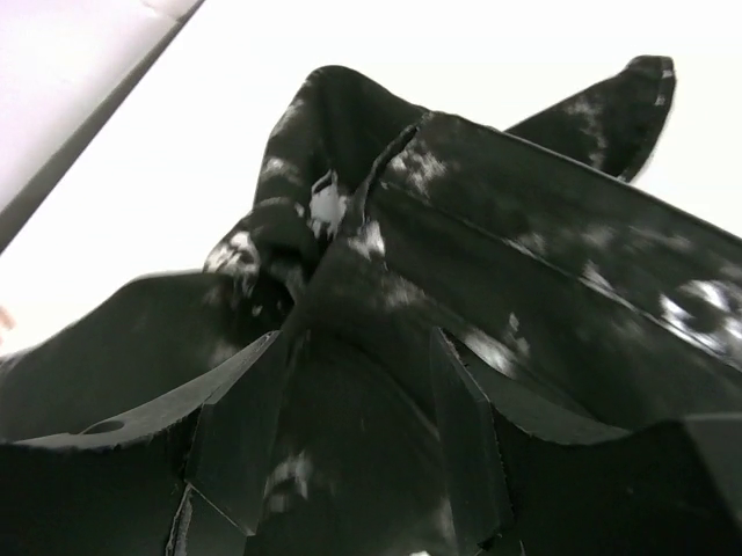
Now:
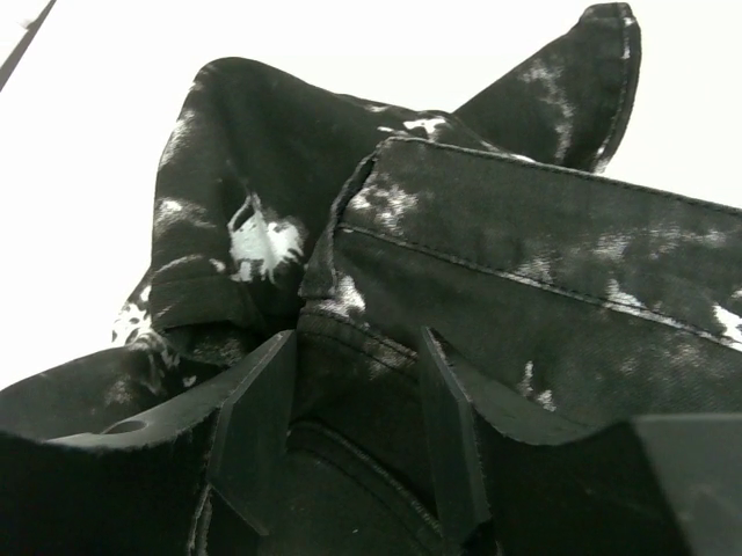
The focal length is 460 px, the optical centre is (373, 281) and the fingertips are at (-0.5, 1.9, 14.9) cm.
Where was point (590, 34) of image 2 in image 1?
[630, 81]
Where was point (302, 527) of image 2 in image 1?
[321, 439]
